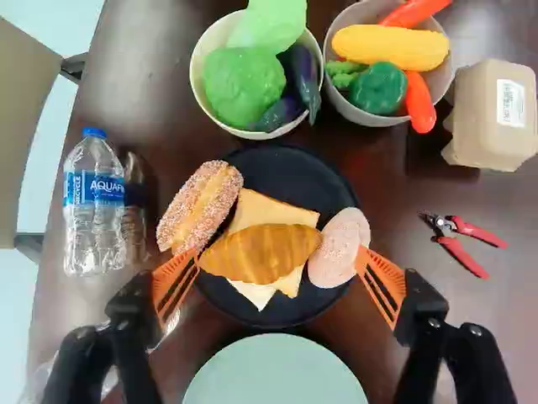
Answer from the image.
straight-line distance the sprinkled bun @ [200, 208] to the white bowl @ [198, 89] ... 14.7 cm
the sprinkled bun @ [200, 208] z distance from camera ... 23.2 cm
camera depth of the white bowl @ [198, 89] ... 24.7 cm
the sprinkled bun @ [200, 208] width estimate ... 6.0 cm
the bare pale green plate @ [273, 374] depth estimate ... 27.4 cm
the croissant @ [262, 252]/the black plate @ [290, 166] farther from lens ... the black plate
